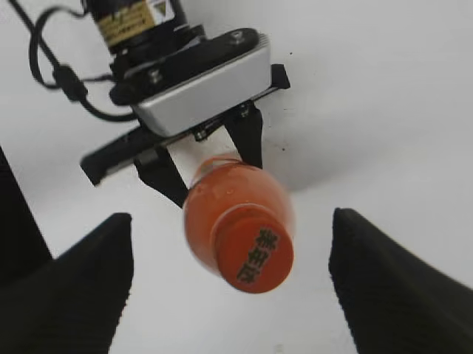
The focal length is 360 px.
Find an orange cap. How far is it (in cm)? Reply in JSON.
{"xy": [253, 245], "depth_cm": 13.4}
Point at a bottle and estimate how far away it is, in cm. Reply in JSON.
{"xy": [239, 215], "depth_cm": 14.0}
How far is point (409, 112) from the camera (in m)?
0.39
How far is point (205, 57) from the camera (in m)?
0.18
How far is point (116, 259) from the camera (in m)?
0.10
